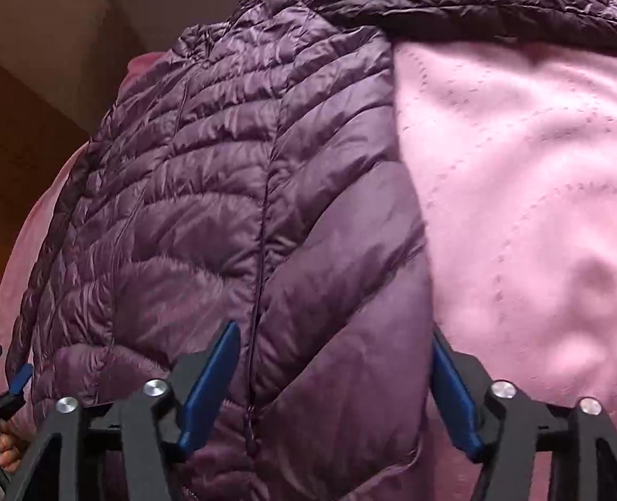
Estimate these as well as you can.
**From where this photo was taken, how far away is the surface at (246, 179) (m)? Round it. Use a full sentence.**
In this image, the depth of the surface at (246, 179) is roughly 0.18 m.

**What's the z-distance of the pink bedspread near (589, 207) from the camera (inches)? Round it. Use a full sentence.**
The distance from the camera to the pink bedspread near (589, 207) is 4 in.

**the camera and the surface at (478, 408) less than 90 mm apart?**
yes

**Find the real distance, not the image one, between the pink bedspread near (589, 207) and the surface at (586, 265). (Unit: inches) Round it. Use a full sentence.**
The Euclidean distance from the pink bedspread near (589, 207) to the surface at (586, 265) measures 1 in.

